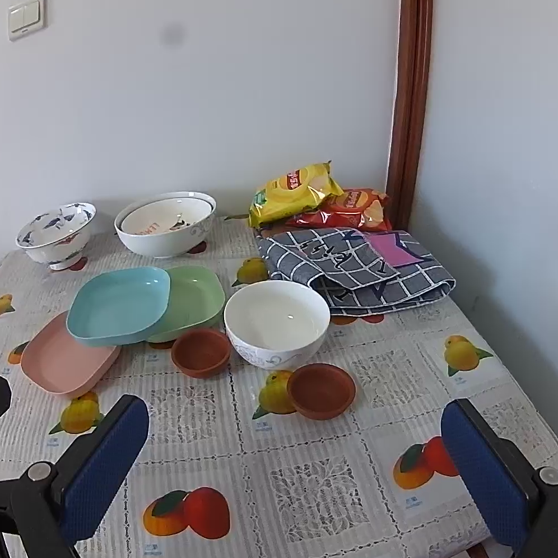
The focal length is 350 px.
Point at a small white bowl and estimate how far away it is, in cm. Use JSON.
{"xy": [59, 226], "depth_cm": 60.7}
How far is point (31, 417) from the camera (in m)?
0.318
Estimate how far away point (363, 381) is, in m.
0.395
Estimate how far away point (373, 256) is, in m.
0.543
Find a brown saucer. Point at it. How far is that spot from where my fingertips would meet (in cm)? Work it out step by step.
Where the fingertips would meet: pixel (298, 396), depth ≈ 12.9 cm
Brown saucer: pixel (321, 390), depth ≈ 36.3 cm
Forward = object depth - fingertip depth = 36.3 - 12.9 = 23.4 cm
Right of the fingertips ≈ 2.6 cm
Down from the fingertips ≈ 6.0 cm
Total distance = √(forward² + right² + down²) = √(23.4² + 2.6² + 6.0²) = 24.3 cm
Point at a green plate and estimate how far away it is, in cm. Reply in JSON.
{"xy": [196, 292], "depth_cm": 51.5}
